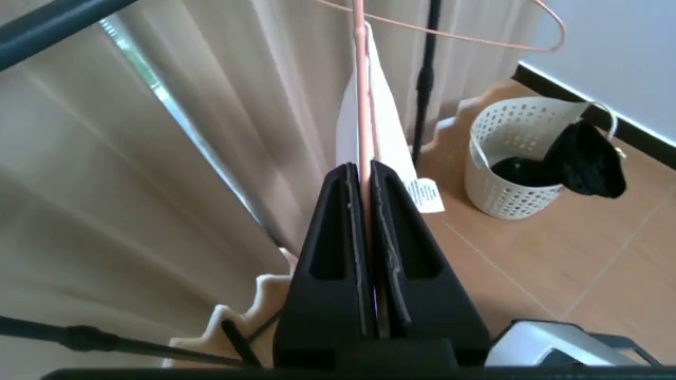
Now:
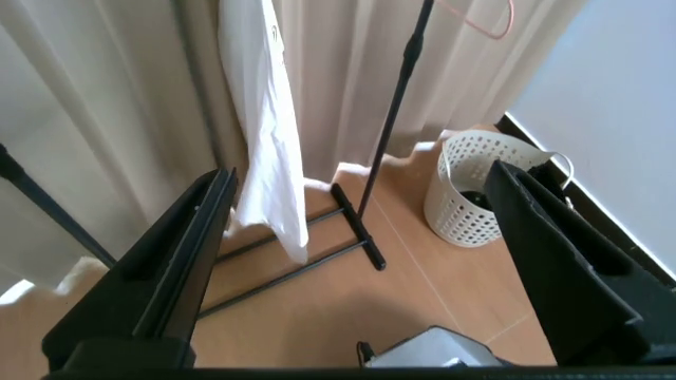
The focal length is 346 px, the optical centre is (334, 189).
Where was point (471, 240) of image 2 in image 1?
[524, 212]
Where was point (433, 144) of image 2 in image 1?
[453, 119]
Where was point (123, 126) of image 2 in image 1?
[172, 238]
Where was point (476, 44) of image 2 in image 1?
[475, 17]
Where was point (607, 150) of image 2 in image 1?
[645, 74]
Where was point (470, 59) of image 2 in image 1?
[471, 33]
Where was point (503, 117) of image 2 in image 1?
[517, 67]
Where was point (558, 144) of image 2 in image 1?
[585, 80]
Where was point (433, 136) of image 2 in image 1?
[451, 112]
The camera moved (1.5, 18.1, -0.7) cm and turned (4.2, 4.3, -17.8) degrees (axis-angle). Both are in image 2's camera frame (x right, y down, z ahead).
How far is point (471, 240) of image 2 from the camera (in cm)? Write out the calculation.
In image 1: (524, 212)
Lens distortion: small
Without the rotation = (524, 212) rotated by (-4.2, -4.3, 17.8) degrees = (475, 288)
Shift in y = 288 - 240 = 48 px
Pixels from centre = 288 - 189 = 99 px
Depth = (focal length × move down - pixels from centre × move ahead) / shift = (346 × 18.1 - 99 × (-0.7)) / 48 = (6262.6 - (-69.3)) / 48 = 6331.9 / 48 = 131.9 cm
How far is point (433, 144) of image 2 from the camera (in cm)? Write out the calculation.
In image 1: (453, 119)
Lens distortion: small
Without the rotation = (453, 119) rotated by (-4.2, -4.3, 17.8) degrees = (435, 180)
Shift in y = 180 - 144 = 36 px
Pixels from centre = 180 - 189 = -9 px
Depth = (focal length × move down - pixels from centre × move ahead) / shift = (346 × 18.1 - (-9) × (-0.7)) / 36 = (6262.6 - 6.3) / 36 = 6256.3 / 36 = 173.8 cm
